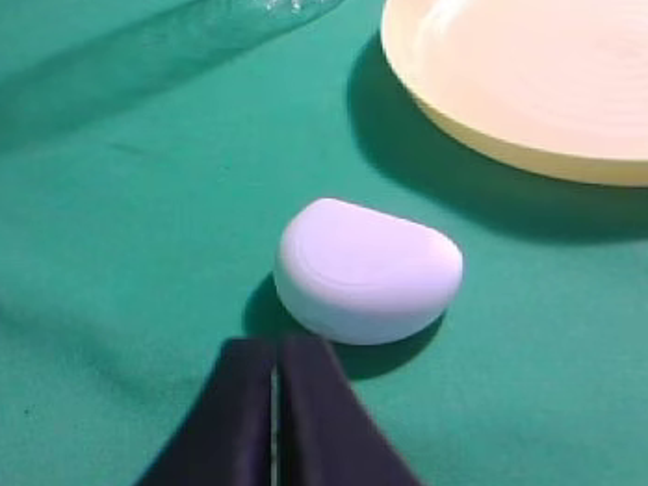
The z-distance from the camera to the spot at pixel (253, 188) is 14.0 inches.
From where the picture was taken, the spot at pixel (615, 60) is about 14.3 inches away.
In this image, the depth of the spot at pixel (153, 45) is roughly 17.2 inches.
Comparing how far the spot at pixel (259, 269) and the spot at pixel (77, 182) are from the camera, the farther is the spot at pixel (77, 182).
